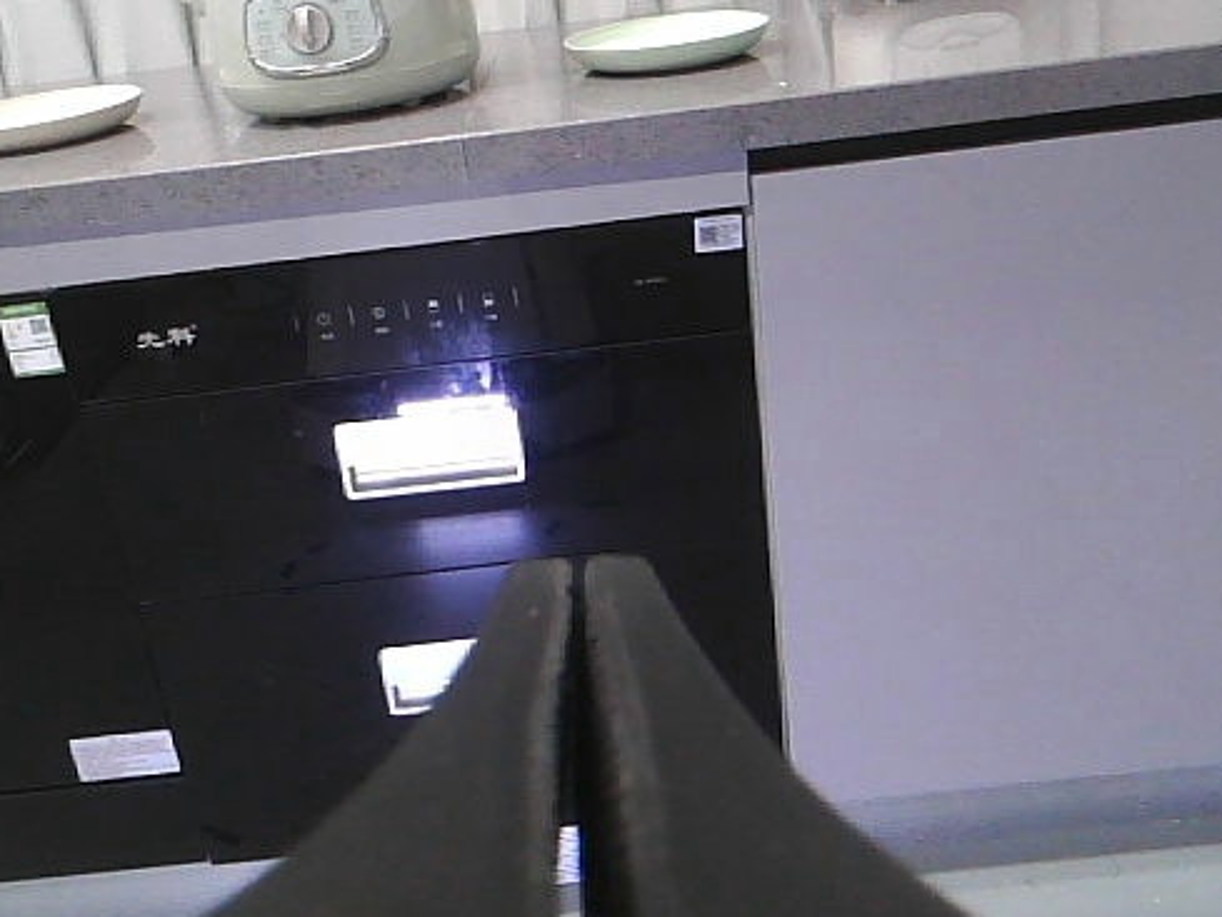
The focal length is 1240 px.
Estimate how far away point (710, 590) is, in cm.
117.0
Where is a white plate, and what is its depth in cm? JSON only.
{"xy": [43, 118], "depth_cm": 124.5}
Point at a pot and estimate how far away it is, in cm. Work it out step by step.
Pixel: (348, 31)
Edge pixels: (210, 47), (473, 14)
Apparent size = √((473 - 210)² + (47 - 14)²) = 265 px
Physical size ≈ 23.7 cm
Depth = focal length · physical size / apparent size = 1240 · 23.7 / 265 = 110.9 cm
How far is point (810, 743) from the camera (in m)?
1.24
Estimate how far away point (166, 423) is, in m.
1.10
